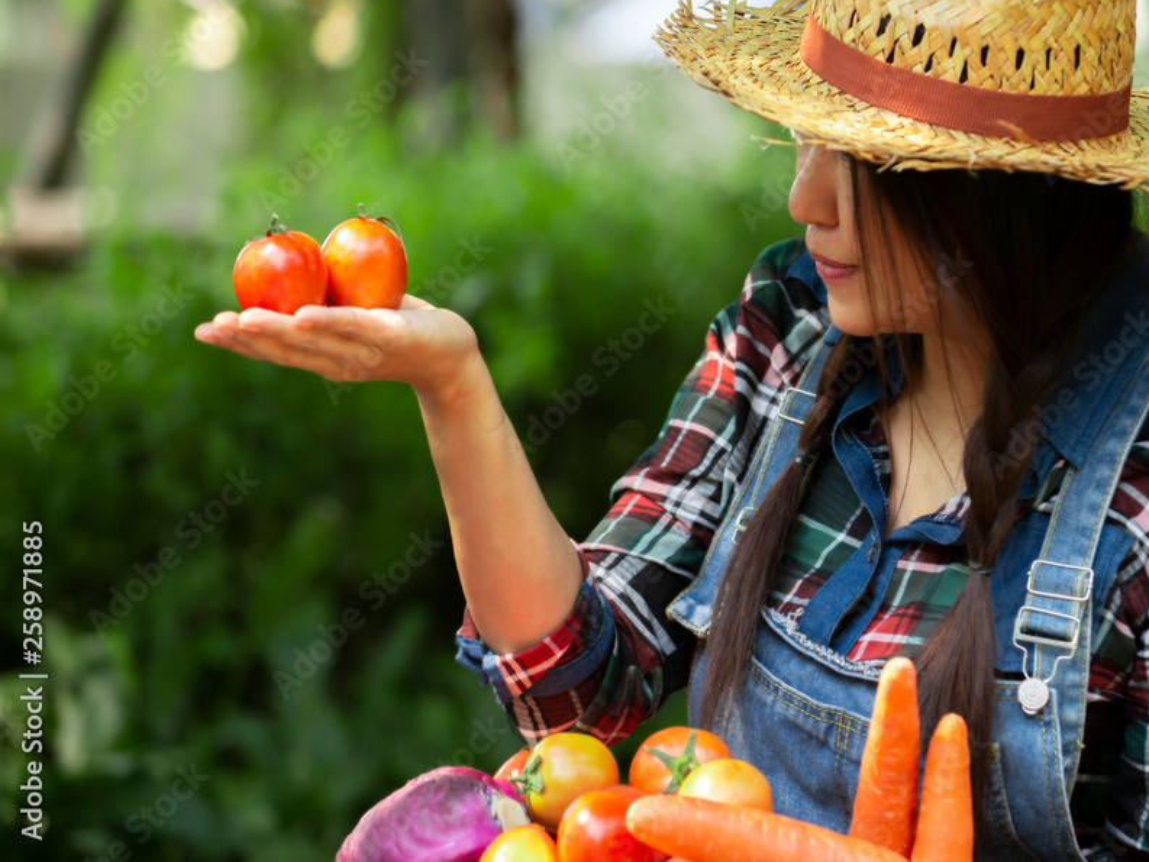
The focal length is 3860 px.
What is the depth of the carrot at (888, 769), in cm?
229.2
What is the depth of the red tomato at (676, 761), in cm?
234.1
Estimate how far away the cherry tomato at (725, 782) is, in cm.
228.5
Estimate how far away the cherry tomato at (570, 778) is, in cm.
233.4
